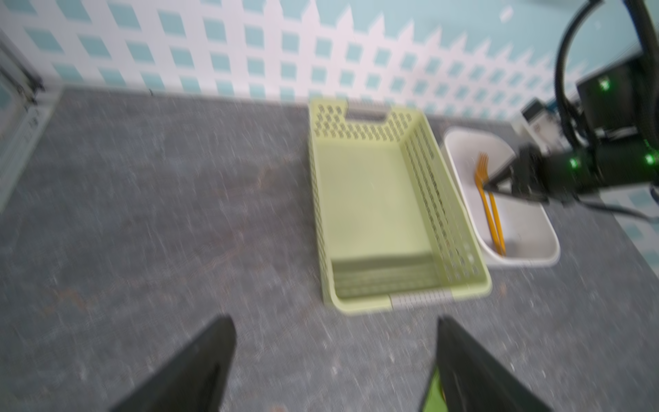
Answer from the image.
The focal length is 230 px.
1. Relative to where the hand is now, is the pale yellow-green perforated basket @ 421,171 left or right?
Looks like right.
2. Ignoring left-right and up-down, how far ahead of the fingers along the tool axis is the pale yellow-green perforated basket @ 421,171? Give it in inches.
About 12.8 in.
